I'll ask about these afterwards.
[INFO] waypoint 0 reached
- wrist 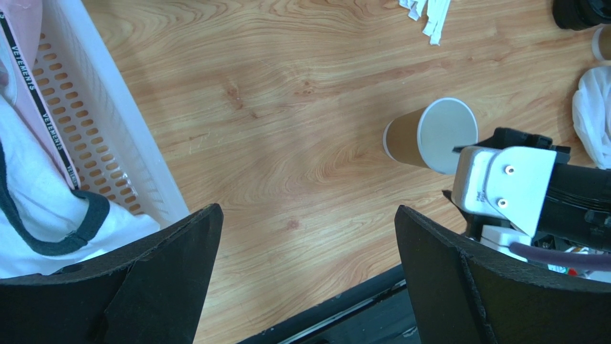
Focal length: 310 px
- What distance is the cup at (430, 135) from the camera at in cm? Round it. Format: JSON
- {"value_cm": 37}
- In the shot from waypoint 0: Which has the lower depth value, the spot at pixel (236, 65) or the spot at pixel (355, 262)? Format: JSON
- {"value": "spot at pixel (236, 65)"}
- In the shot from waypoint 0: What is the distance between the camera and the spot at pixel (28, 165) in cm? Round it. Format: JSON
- {"value_cm": 24}
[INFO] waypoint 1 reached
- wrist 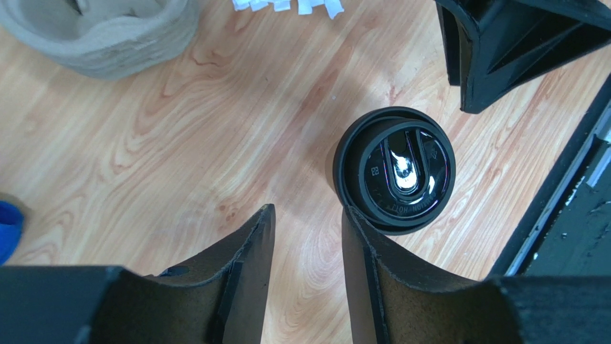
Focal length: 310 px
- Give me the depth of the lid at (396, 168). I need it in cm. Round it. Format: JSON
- {"value_cm": 20}
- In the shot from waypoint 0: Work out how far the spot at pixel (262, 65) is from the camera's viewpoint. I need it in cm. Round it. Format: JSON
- {"value_cm": 37}
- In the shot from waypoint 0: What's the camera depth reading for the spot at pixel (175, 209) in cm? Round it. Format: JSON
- {"value_cm": 25}
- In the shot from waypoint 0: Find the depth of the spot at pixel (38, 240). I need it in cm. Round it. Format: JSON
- {"value_cm": 23}
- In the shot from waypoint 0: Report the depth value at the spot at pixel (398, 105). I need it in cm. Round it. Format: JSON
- {"value_cm": 44}
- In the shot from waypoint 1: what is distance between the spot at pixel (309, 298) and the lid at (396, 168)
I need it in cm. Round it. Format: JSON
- {"value_cm": 17}
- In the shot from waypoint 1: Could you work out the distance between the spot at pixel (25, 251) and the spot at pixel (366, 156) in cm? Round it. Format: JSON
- {"value_cm": 29}
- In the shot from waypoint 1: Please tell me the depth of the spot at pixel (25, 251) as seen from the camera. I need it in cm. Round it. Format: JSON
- {"value_cm": 25}
